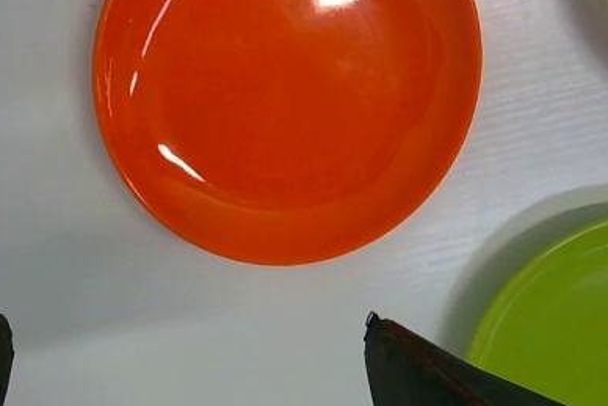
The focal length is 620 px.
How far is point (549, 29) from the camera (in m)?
0.25
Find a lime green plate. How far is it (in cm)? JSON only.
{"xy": [600, 326], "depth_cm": 29.3}
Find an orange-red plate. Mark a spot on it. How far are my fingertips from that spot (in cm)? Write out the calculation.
Where the fingertips would meet: pixel (186, 332), depth ≈ 14.9 cm
Orange-red plate: pixel (287, 52), depth ≈ 24.7 cm
Ahead = object depth − fingertip depth = 24.7 − 14.9 = 9.8 cm
Right of the fingertips ≈ 3.6 cm
Down from the fingertips ≈ -10.0 cm
Distance = √(ahead² + right² + down²) = √(9.8² + 3.6² + (-10.0)²) = 14.5 cm
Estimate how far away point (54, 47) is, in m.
0.25
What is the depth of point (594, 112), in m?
0.26
